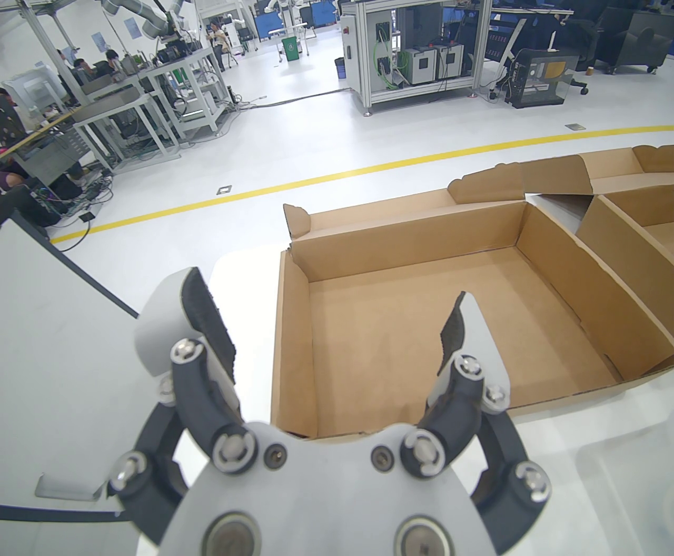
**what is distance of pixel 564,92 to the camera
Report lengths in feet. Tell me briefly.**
It's 7.5 feet away.

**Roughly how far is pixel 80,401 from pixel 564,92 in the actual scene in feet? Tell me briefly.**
Roughly 13.0 feet in a straight line.

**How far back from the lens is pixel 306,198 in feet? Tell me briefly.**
6.1 feet from the camera.

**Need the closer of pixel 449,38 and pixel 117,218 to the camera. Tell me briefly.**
pixel 117,218

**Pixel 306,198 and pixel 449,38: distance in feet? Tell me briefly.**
About 9.0 feet apart.

